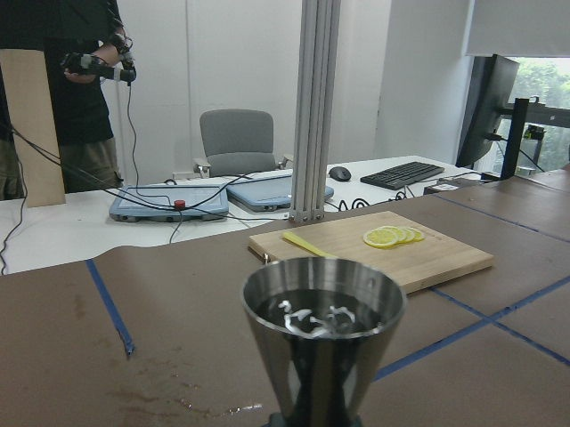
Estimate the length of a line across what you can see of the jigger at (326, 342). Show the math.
Actual span: about 4.9 cm
Edge pixels: (256, 342), (388, 342)
Span in pixels = 388 - 256 = 132 px
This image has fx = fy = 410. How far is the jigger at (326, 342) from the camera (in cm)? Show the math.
Depth = focal length * actual span / span in pixels = 410 * 4.9 / 132 = 15.2 cm
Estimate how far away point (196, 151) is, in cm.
272.3
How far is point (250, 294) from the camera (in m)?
0.170
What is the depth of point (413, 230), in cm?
74.8
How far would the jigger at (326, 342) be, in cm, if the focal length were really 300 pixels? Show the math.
Depth = focal length * actual span / span in pixels = 300 * 4.9 / 132 = 11.1 cm
